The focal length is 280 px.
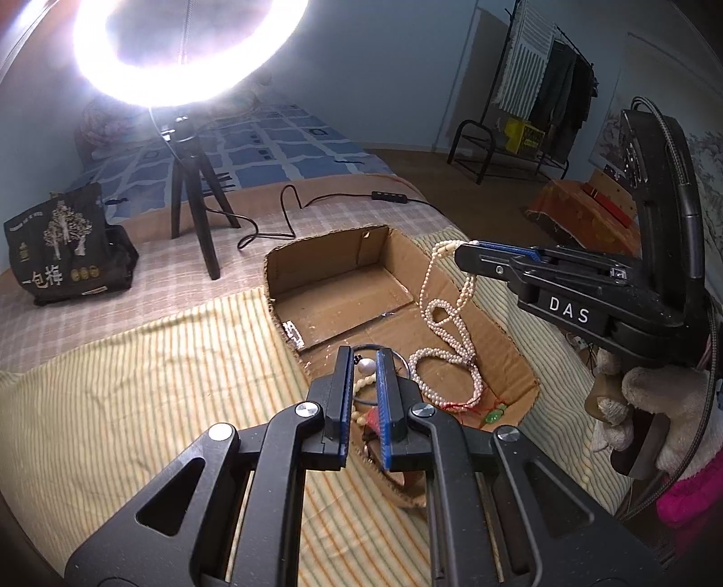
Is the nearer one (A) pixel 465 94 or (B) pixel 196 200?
(B) pixel 196 200

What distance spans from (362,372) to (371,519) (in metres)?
0.13

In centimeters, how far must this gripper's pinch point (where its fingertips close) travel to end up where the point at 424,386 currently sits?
14.3

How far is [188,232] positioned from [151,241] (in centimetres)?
6.7

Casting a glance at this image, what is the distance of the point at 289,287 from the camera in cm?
30.7

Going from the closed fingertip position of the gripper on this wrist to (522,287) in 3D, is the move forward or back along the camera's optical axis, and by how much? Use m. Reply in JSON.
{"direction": "back", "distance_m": 0.025}

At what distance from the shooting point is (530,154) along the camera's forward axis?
175.0 cm

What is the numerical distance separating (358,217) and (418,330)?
232mm

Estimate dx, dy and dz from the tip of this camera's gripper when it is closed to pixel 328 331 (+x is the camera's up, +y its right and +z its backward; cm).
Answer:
(-1.2, -3.5, -15.2)

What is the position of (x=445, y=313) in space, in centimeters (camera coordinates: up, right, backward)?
(-3.0, 9.2, -29.8)

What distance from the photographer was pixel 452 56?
137.4cm

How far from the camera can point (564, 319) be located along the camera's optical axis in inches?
3.49

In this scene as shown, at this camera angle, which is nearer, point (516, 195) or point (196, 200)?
point (196, 200)

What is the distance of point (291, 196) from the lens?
0.47m

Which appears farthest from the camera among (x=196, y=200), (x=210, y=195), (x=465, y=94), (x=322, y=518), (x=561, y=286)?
(x=465, y=94)

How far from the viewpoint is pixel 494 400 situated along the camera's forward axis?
0.25 metres

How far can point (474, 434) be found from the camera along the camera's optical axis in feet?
0.23

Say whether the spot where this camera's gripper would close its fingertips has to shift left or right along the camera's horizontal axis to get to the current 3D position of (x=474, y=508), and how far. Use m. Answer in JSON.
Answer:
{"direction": "right", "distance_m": 0.024}

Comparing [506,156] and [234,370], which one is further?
[506,156]

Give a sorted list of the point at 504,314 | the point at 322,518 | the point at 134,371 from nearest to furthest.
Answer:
the point at 322,518 < the point at 134,371 < the point at 504,314

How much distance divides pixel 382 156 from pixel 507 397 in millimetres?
1703

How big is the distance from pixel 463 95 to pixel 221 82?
6.907ft

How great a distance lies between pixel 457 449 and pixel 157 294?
0.35 meters

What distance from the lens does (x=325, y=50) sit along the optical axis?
43.60 inches

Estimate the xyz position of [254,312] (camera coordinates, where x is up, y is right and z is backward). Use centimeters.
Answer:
(-2.9, -11.8, -28.8)

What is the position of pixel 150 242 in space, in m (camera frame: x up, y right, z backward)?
(0.067, -0.329, -0.337)

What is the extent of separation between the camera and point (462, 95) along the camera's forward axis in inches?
64.94
